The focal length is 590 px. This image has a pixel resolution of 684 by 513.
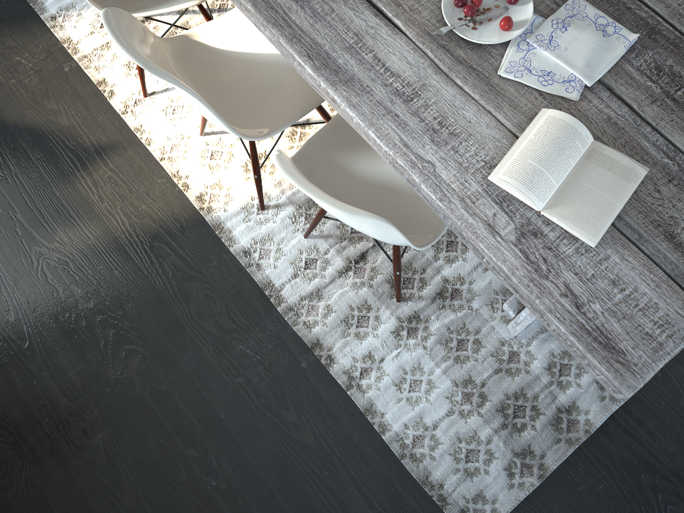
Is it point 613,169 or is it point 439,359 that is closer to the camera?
point 613,169

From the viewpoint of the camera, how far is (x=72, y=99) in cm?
227

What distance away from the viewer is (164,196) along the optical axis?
2.12 m

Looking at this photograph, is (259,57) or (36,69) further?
(36,69)

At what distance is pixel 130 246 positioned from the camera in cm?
207

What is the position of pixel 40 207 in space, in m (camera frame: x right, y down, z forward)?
(-1.09, -0.18, 2.13)

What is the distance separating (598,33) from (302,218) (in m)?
1.09

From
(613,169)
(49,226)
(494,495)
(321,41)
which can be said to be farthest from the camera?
(49,226)

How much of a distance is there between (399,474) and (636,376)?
0.90 meters

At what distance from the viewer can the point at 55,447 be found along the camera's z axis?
186 centimetres

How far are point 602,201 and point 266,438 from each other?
1207mm

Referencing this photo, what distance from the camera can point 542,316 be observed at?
3.80 ft

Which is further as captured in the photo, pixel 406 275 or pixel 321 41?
pixel 406 275

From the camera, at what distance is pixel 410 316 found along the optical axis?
1929 mm

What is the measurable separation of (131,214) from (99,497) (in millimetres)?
934

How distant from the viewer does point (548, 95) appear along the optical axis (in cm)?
128

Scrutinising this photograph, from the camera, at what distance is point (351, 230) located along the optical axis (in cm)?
204

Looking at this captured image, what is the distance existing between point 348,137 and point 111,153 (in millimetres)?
1002

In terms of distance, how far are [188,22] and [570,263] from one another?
185cm

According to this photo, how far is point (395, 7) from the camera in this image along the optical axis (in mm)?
1373

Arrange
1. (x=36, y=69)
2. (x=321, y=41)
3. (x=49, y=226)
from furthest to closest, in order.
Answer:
(x=36, y=69) > (x=49, y=226) > (x=321, y=41)

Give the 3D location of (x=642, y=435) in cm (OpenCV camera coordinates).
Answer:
(91, 54, 179)

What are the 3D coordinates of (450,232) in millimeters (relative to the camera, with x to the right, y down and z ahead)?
(370, -81, 2018)
